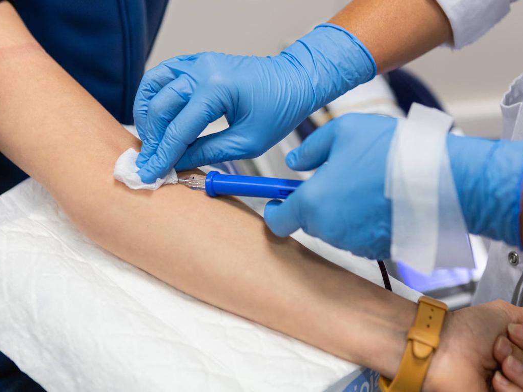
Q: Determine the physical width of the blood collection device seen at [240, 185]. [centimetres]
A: I'd put it at 1.5 centimetres.
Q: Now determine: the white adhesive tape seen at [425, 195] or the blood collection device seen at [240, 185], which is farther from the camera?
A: The blood collection device, by depth.
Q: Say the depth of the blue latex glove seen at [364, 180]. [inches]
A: Around 22.1 inches.
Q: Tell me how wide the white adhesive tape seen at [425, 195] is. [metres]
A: 0.046 metres
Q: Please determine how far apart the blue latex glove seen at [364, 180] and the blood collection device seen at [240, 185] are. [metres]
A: It's about 0.108 metres.
